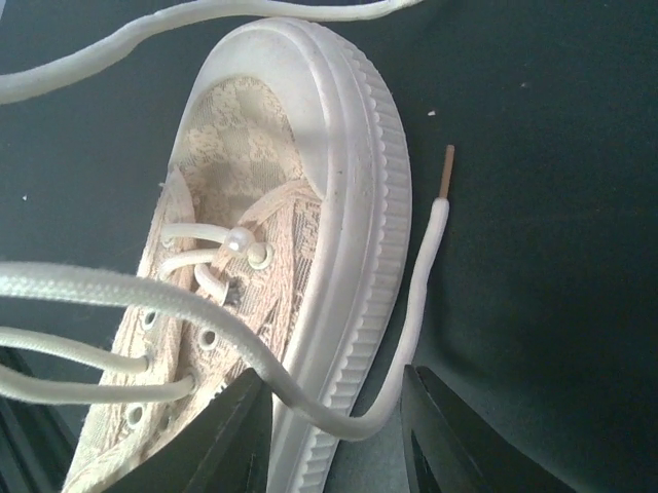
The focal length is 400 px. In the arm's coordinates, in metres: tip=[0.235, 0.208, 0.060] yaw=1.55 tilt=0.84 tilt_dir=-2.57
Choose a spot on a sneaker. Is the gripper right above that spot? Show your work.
Sneaker: at (275, 254)
Spot straight below the gripper: (336, 387)
Error right in the picture ≈ -0.027 m
Error up in the picture ≈ 0.036 m
Picture right, in the arm's axes = (cos(yaw), sin(yaw)) = (cos(1.55), sin(1.55)) = (0.021, 1.000)
Picture up, in the arm's axes = (-sin(yaw), cos(yaw)) = (-1.000, 0.021)
Move = error right × picture right + error up × picture up = -0.027 × (0.021, 1.000) + 0.036 × (-1.000, 0.021) = (-0.037, -0.026) m
Target = tip + move = (0.235, 0.208) + (-0.037, -0.026) = (0.198, 0.182) m
Length of the move = √((-0.037)² + (-0.026)²) = 0.045 m
Lined up (within 0.02 m)? 0.045 ≥ 0.02, so no
